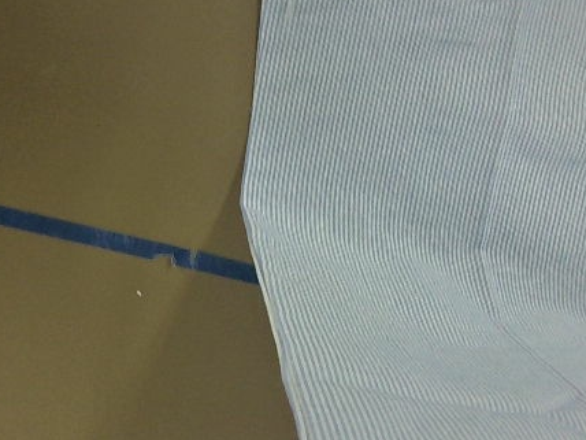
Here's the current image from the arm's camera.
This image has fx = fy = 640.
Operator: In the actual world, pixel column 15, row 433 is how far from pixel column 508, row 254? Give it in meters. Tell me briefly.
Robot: distance from pixel column 15, row 433 to pixel column 508, row 254 is roughly 0.273 m
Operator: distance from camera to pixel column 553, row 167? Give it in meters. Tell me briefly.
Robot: In this image, the depth of pixel column 553, row 167 is roughly 0.330 m.
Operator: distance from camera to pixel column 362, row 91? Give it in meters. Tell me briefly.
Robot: Relative to the camera, pixel column 362, row 91 sits at a depth of 0.321 m.
